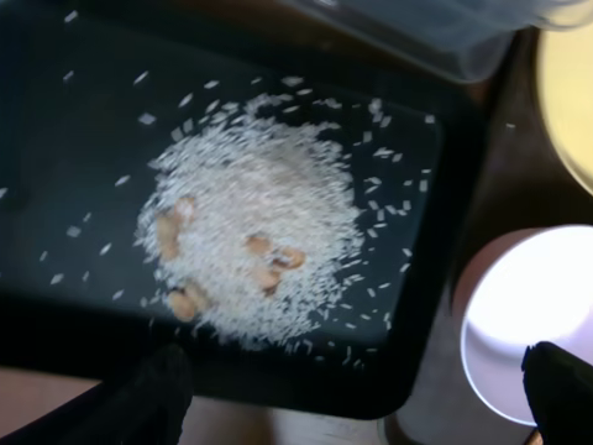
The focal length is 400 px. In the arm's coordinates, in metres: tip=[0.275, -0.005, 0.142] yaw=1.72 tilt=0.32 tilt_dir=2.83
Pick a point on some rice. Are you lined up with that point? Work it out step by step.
Rice: pixel (257, 171)
Spot straight below the gripper: (316, 238)
Gap right in the picture ≈ -0.034 m
Gap up in the picture ≈ 0.039 m
Picture right, in the arm's axes = (cos(yaw), sin(yaw)) = (cos(1.72), sin(1.72)) = (-0.149, 0.989)
Picture up, in the arm's axes = (-sin(yaw), cos(yaw)) = (-0.989, -0.149)
Move = gap right · picture right + gap up · picture up = -0.034 · (-0.149, 0.989) + 0.039 · (-0.989, -0.149) = (-0.034, -0.039) m
Goal = tip + move = (0.275, -0.005) + (-0.034, -0.039) = (0.241, -0.044) m
Distance to move = √((-0.034)² + (-0.039)²) = 0.052 m
Lined up (within 0.02 m)? 0.052 ≥ 0.02, so no
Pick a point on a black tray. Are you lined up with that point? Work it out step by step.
Black tray: pixel (59, 137)
Spot straight below the gripper: (316, 238)
Gap right in the picture ≈ -0.138 m
Gap up in the picture ≈ 0.057 m
Picture right, in the arm's axes = (cos(yaw), sin(yaw)) = (cos(1.72), sin(1.72)) = (-0.149, 0.989)
Picture up, in the arm's axes = (-sin(yaw), cos(yaw)) = (-0.989, -0.149)
Move = gap right · picture right + gap up · picture up = -0.138 · (-0.149, 0.989) + 0.057 · (-0.989, -0.149) = (-0.036, -0.145) m
Goal = tip + move = (0.275, -0.005) + (-0.036, -0.145) = (0.239, -0.150) m
Distance to move = √((-0.036)² + (-0.145)²) = 0.149 m
Lined up (within 0.02 m)? 0.149 ≥ 0.02, so no
